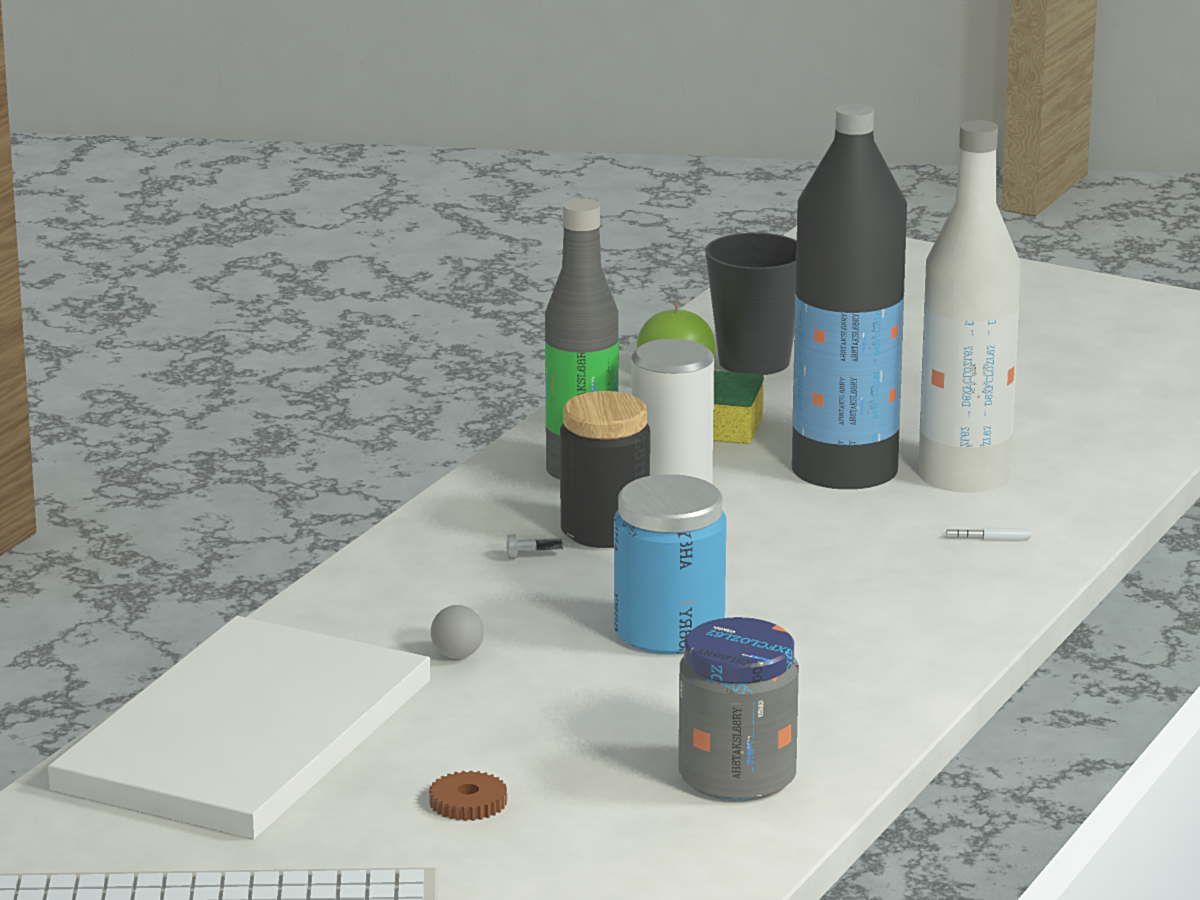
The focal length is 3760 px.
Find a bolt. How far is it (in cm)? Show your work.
Pixel: (531, 545)
Edge pixels: (507, 546), (562, 541)
Size in pixels = √((562 - 507)² + (546 - 541)²) = 55 px
True size ≈ 4.4 cm
Distance = focal length × true size / size in pixels = 3760 × 4.4 / 55 = 300.8 cm
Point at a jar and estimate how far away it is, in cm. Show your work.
Pixel: (738, 709)
Edge pixels: (737, 800), (739, 617)
Size in pixels = √((739 - 737)² + (800 - 617)²) = 183 px
True size ≈ 12.6 cm
Distance = focal length × true size / size in pixels = 3760 × 12.6 / 183 = 258.9 cm
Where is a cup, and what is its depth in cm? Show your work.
Pixel: (753, 300)
Edge pixels: (748, 372), (751, 233)
Size in pixels = √((751 - 748)² + (372 - 233)²) = 139 px
True size ≈ 12.7 cm
Distance = focal length × true size / size in pixels = 3760 × 12.7 / 139 = 343.5 cm
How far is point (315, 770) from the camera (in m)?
2.605
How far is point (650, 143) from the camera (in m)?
6.242
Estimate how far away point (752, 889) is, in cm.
247.8
